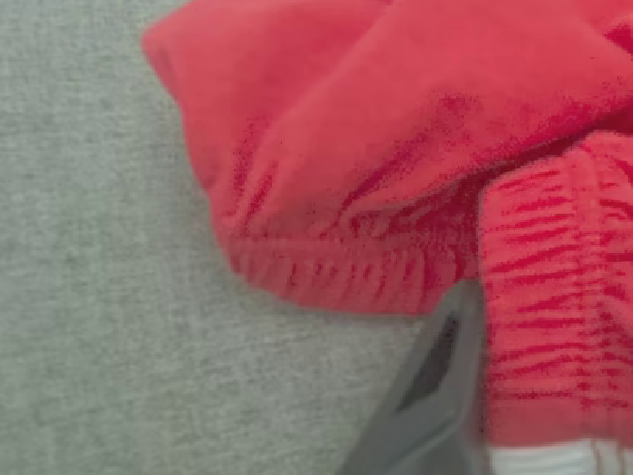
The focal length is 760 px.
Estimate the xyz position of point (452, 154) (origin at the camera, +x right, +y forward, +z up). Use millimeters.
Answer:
(20, 114, 13)

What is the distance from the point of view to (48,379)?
14.1 centimetres

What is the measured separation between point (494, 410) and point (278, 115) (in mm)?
61

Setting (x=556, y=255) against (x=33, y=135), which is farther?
(x=33, y=135)

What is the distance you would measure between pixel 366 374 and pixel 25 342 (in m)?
0.057

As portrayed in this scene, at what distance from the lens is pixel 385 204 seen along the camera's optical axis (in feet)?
0.396

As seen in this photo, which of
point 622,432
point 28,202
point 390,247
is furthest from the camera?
point 28,202

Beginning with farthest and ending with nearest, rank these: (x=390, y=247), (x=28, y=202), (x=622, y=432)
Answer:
(x=28, y=202) > (x=390, y=247) > (x=622, y=432)

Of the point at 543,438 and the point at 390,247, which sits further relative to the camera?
the point at 390,247

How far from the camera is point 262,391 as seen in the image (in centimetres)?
13.9

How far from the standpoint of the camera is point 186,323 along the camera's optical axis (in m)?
0.148

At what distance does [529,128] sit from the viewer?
0.109 m

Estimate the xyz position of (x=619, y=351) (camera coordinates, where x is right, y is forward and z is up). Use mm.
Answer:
(37, 87, -14)

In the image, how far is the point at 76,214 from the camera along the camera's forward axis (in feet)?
0.534

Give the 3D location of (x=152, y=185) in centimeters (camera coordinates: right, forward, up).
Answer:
(-3.1, 16.8, 1.0)

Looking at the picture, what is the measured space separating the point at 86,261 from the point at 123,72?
5.4 centimetres

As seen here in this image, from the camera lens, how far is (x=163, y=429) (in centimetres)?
13.5

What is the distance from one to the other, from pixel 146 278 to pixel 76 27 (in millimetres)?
78

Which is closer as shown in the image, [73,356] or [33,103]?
[73,356]

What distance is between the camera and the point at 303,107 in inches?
4.75

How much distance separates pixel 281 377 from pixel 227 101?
0.158ft

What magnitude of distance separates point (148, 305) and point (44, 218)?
2.8 cm

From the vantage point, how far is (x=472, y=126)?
11.2 cm
